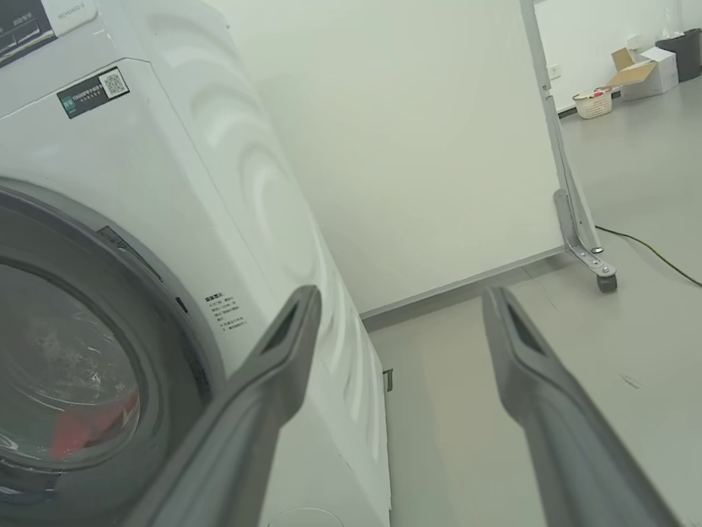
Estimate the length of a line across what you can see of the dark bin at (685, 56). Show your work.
Real size ~ 24.8 cm
Edges: (678, 36), (692, 77)
Size in the image = sqrt((692 - 678)**2 + (77 - 36)**2) = 43 px
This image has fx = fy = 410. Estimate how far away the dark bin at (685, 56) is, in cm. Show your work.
Distance = focal length * real size / size in the image = 410 * 24.8 / 43 = 236.5 cm
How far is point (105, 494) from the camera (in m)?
0.485
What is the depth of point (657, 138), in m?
1.729
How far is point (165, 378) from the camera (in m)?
0.435
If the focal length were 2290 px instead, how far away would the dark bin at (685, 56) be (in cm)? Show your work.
Distance = focal length * real size / size in the image = 2290 * 24.8 / 43 = 1320.7 cm
